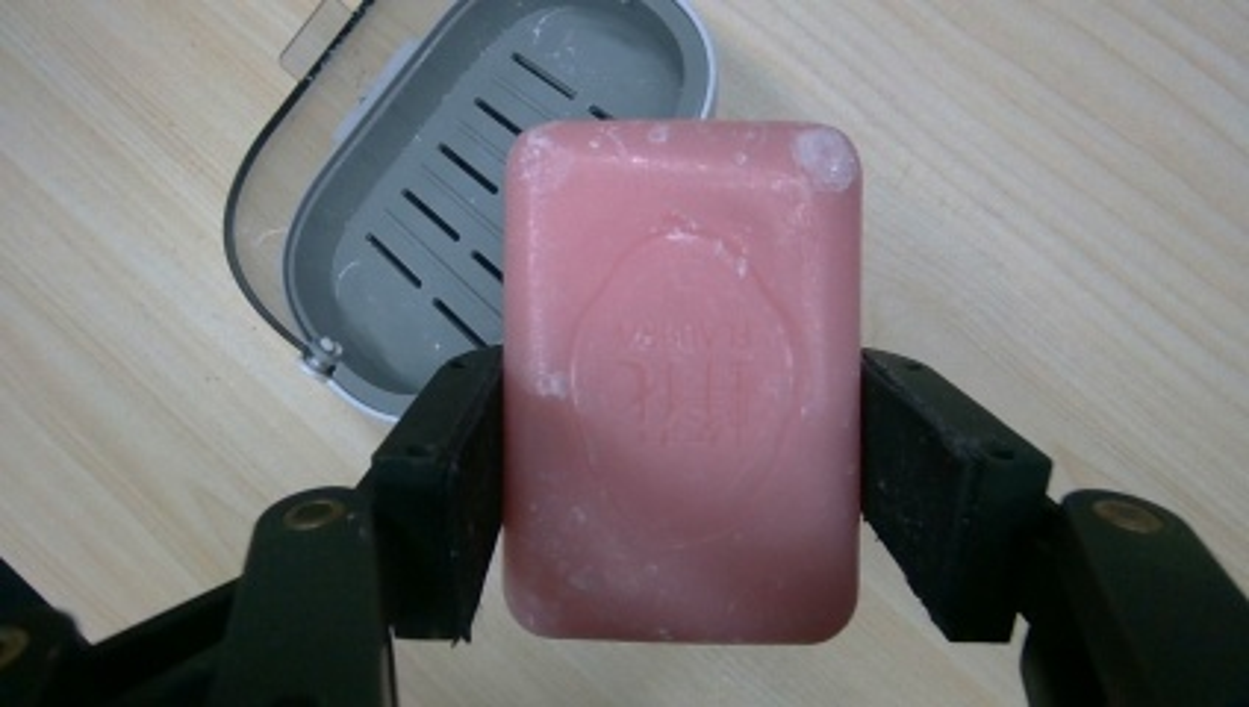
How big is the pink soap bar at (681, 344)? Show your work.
True size ~ 7.1 cm
Endpoints: (681, 122), (681, 640)
Size in pixels = 640 - 122 = 518 px
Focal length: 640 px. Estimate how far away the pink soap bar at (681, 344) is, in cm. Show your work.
Depth = focal length * true size / size in pixels = 640 * 7.1 / 518 = 8.8 cm
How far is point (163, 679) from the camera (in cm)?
6.1
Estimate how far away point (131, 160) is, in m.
0.218
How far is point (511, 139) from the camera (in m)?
0.178
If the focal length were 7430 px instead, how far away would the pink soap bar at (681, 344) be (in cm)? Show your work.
Depth = focal length * true size / size in pixels = 7430 * 7.1 / 518 = 101.8 cm
